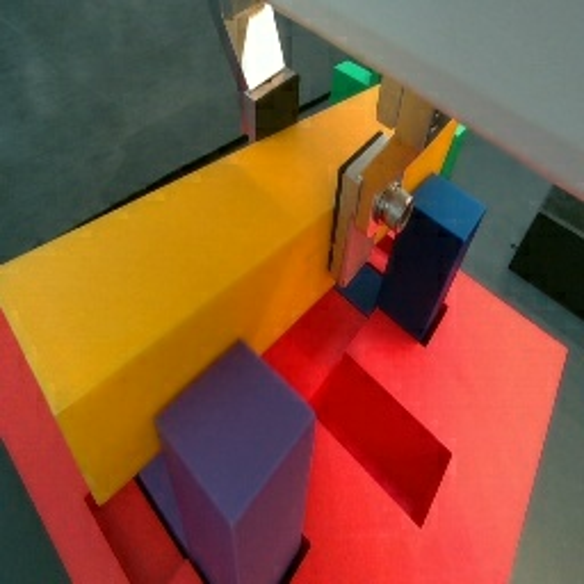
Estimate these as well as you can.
camera range to the point at (293, 42): 438 millimeters
depth reading for the point at (452, 548): 141 millimeters
the point at (402, 557) depth estimate: 137 millimeters
which farther the point at (395, 106) vs the point at (455, 167): the point at (455, 167)
measured distance the point at (293, 42) to the point at (455, 167): 228 millimeters
